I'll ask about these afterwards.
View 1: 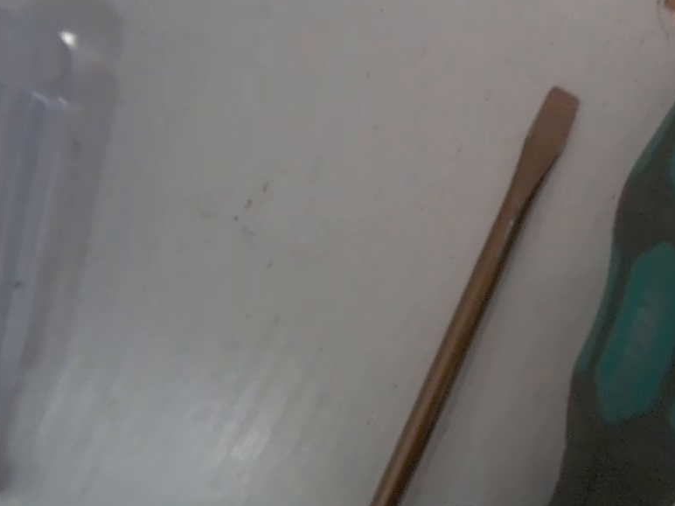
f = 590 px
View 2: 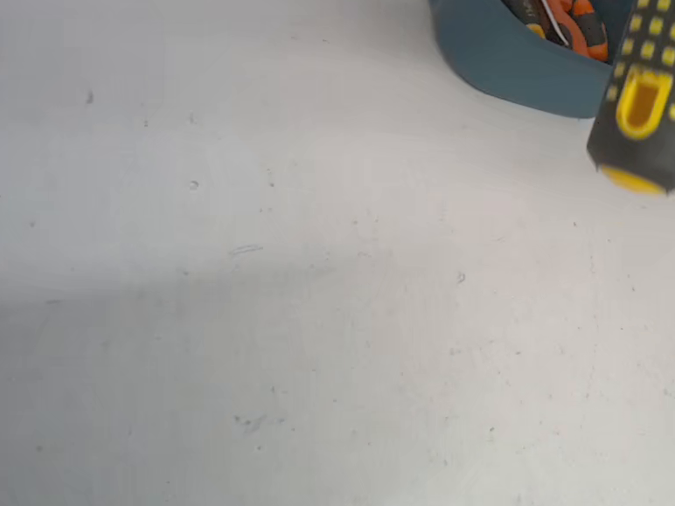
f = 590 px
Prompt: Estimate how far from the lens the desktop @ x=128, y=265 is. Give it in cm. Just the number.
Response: 25.8

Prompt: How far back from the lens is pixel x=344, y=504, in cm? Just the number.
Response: 25.4

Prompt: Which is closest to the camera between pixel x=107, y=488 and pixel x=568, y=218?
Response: pixel x=107, y=488

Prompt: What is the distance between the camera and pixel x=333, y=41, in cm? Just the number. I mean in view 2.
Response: 33.3

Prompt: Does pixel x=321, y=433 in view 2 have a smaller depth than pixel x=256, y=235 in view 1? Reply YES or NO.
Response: NO.

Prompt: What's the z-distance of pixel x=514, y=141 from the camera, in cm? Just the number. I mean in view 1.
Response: 10.1

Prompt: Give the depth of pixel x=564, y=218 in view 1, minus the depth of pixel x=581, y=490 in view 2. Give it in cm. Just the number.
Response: -19.0

